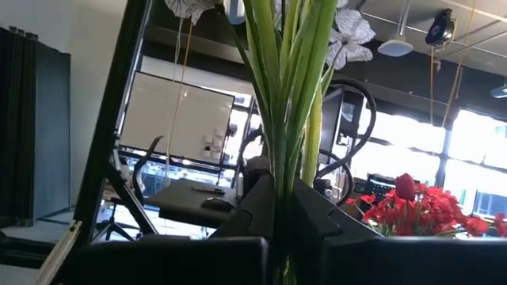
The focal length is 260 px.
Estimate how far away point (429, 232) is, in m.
0.43
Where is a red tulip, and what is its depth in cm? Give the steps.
Position in the image: (405, 183)
Edge pixels: (405, 173), (405, 199)
Size in pixels = 199 - 173 = 26 px
Physical size ≈ 4.9 cm
Distance = focal length × physical size / size in pixels = 260 × 4.9 / 26 = 49.0 cm
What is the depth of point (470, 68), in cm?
392.0
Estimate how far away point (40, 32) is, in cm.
250.2
